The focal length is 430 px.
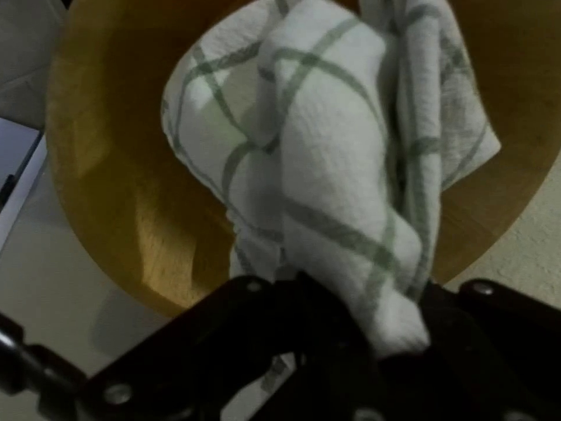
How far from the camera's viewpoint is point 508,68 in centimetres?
27.7

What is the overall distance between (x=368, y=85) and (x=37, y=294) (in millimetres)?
566

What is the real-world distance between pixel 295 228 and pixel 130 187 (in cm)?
17.9

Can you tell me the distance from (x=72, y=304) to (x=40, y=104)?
0.663 meters

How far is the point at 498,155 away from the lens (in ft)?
1.020

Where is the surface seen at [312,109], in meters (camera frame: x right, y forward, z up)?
(0.008, 0.111, 0.026)

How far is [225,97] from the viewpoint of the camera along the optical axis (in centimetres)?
14.3

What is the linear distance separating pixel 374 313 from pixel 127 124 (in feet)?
0.657

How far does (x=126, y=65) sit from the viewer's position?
0.218 meters

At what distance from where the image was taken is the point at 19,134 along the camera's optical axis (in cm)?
93.7

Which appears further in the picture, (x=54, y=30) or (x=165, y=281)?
(x=54, y=30)

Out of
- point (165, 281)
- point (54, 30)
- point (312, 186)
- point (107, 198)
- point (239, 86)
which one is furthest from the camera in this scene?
point (54, 30)

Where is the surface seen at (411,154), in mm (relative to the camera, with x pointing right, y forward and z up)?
(36, 119, 15)

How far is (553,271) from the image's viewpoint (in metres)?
0.346

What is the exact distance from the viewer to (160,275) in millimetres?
285

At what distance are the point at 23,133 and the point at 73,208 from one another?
2.868ft

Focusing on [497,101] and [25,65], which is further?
[25,65]

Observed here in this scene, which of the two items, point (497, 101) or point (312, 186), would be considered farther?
point (497, 101)

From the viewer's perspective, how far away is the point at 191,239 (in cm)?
31.6

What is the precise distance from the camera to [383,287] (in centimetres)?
10.5

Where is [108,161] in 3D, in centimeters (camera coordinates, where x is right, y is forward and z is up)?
(-9.9, 24.1, 2.8)

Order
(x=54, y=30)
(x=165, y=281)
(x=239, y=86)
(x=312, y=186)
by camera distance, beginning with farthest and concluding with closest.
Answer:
(x=54, y=30) → (x=165, y=281) → (x=239, y=86) → (x=312, y=186)

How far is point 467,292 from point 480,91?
0.222 m
